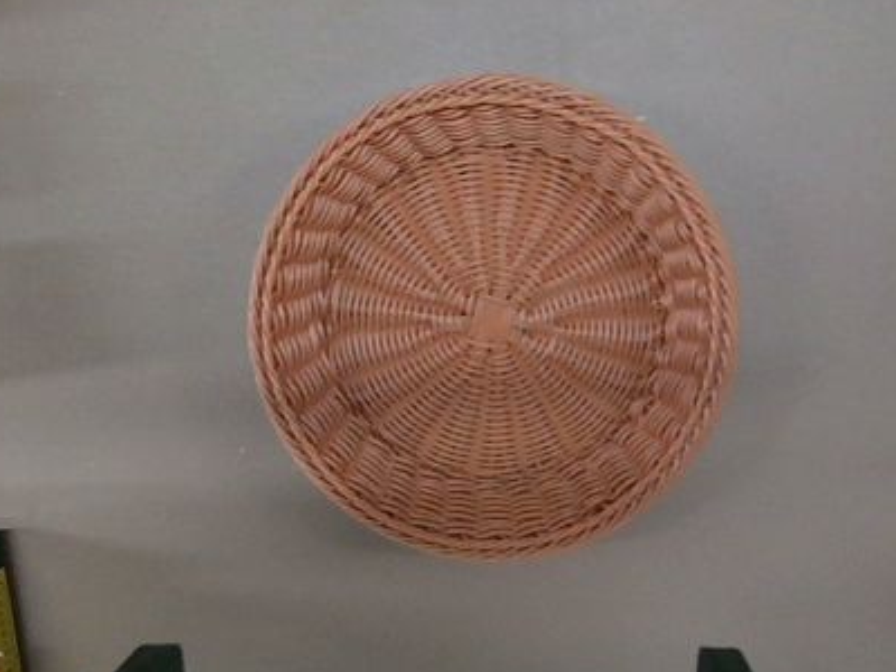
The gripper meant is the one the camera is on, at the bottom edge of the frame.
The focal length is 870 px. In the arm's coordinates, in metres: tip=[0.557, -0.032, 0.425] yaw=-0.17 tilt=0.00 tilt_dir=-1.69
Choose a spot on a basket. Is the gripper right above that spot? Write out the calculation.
Basket: pixel (496, 312)
Where the gripper would land: (490, 353)
Error right in the picture ~ 0.004 m
Error up in the picture ~ 0.027 m
Picture right, in the arm's axes = (cos(yaw), sin(yaw)) = (cos(-0.17), sin(-0.17)) = (0.986, -0.169)
Picture up, in the arm's axes = (-sin(yaw), cos(yaw)) = (0.169, 0.986)
Move = error right * picture right + error up * picture up = 0.004 * (0.986, -0.169) + 0.027 * (0.169, 0.986) = (0.009, 0.026) m
Goal = tip + move = (0.557, -0.032) + (0.009, 0.026) = (0.566, -0.006) m
Length of the move = sqrt(0.009**2 + 0.026**2) = 0.028 m
Lined up (within 0.02 m)? 0.028 >= 0.02, so no
